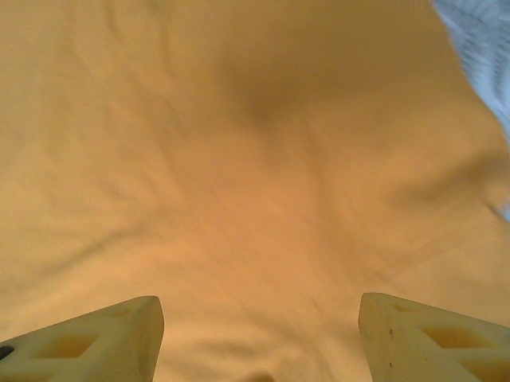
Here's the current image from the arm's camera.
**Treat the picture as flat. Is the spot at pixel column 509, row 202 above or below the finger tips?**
above

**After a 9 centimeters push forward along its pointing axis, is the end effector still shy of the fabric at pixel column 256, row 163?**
yes

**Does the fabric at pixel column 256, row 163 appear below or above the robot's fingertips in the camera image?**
above

